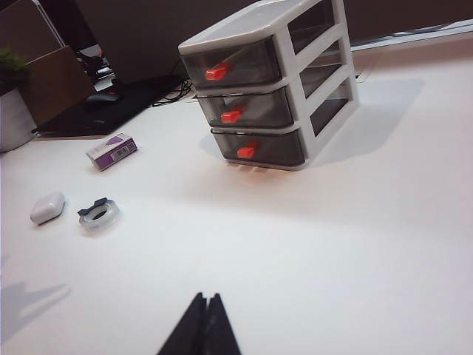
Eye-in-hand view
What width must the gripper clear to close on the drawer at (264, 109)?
Approximately 3.9 centimetres.

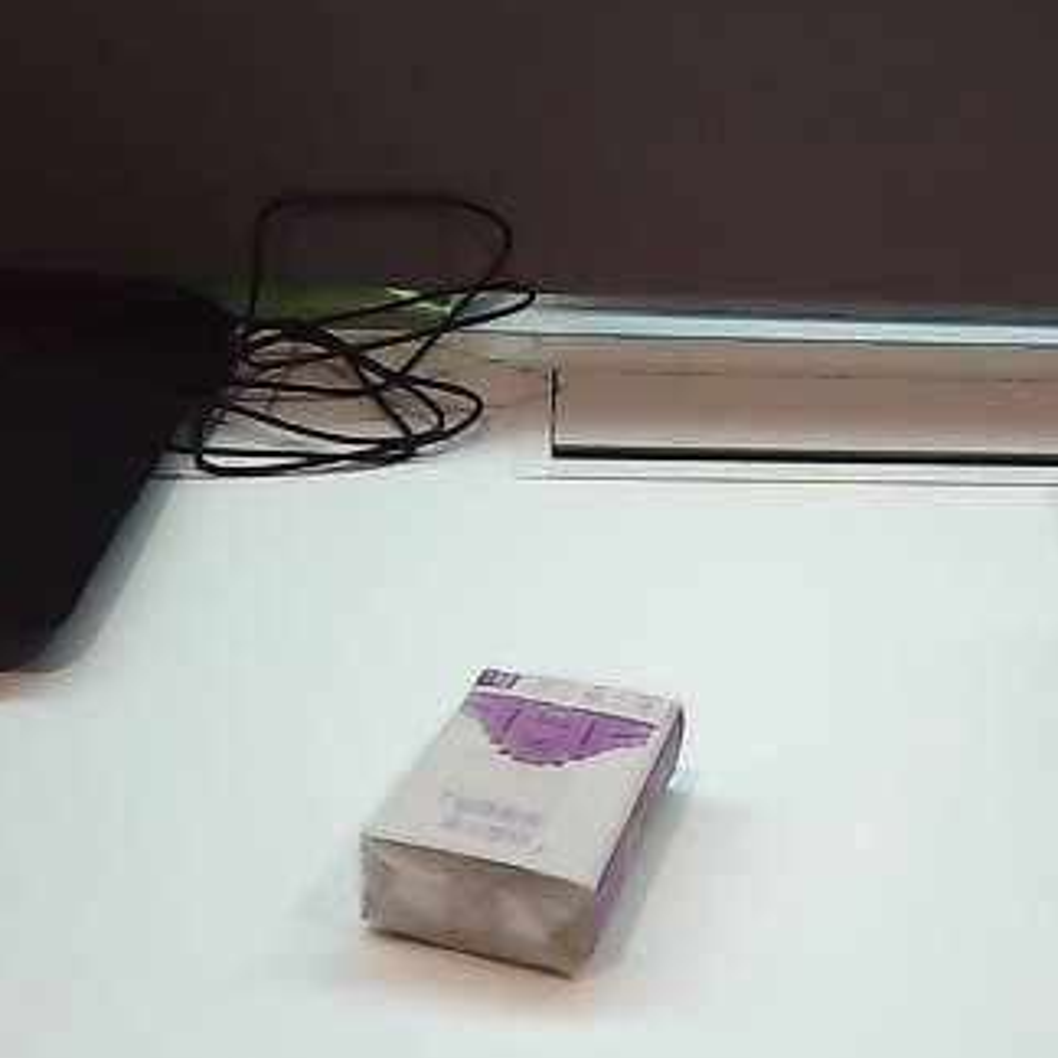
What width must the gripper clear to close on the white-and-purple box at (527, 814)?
Approximately 5.9 centimetres.

